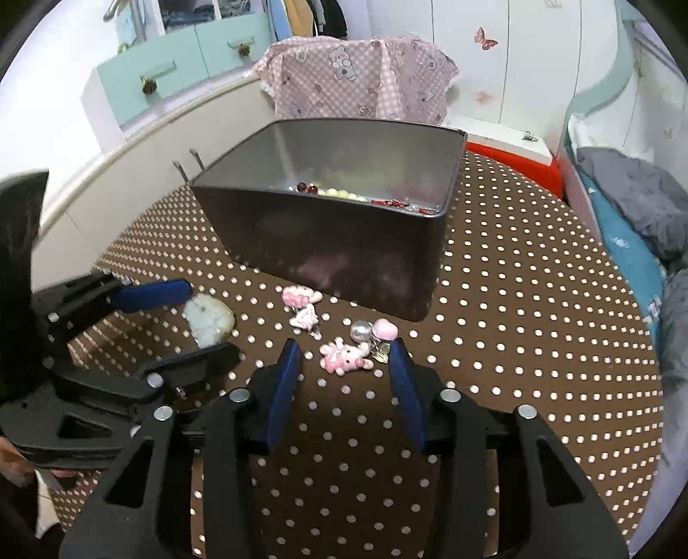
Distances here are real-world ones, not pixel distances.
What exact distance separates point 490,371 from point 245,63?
3.849 ft

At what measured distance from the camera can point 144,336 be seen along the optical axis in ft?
0.493

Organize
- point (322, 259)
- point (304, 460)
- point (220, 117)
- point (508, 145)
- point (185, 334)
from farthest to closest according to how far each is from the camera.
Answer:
1. point (508, 145)
2. point (220, 117)
3. point (185, 334)
4. point (322, 259)
5. point (304, 460)

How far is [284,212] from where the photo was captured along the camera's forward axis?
0.112 metres

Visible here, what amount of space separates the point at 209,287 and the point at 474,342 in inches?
6.70

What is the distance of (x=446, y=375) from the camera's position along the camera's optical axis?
0.376 feet

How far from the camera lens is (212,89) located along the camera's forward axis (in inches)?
26.67

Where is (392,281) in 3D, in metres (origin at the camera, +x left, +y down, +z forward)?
(-0.022, 0.000, 0.116)

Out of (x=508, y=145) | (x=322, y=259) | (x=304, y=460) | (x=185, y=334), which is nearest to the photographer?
(x=304, y=460)

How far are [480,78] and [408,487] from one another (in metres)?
1.594

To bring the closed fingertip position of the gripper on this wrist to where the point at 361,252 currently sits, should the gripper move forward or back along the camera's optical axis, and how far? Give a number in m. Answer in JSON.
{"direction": "back", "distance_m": 0.019}

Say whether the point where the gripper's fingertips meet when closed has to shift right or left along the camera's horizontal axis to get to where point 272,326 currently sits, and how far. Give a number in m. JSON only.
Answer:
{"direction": "left", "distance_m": 0.040}

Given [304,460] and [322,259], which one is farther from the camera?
[322,259]

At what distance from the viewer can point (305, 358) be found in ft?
0.429

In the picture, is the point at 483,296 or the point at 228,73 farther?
the point at 228,73

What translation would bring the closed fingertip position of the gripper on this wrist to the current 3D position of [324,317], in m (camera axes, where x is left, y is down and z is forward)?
(0.011, -0.017, 0.015)

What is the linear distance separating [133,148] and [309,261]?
0.729m

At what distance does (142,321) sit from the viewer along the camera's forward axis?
0.159 meters

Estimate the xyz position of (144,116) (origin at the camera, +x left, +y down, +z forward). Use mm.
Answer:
(608, -506, 525)

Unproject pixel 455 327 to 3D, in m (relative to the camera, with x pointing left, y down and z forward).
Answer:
(-0.059, 0.024, 0.129)

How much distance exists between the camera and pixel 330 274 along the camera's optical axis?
135 mm

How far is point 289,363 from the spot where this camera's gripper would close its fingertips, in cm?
3.6

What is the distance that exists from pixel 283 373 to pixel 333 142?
15.6 centimetres

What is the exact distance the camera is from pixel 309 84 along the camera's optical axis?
29.81 inches

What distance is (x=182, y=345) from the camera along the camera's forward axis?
14.3 centimetres

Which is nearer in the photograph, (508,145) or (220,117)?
(220,117)

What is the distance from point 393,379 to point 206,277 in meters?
0.147
